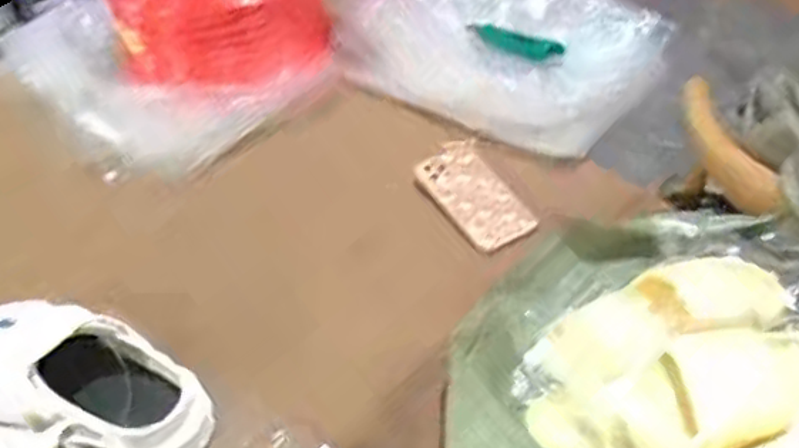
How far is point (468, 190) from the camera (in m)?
0.958
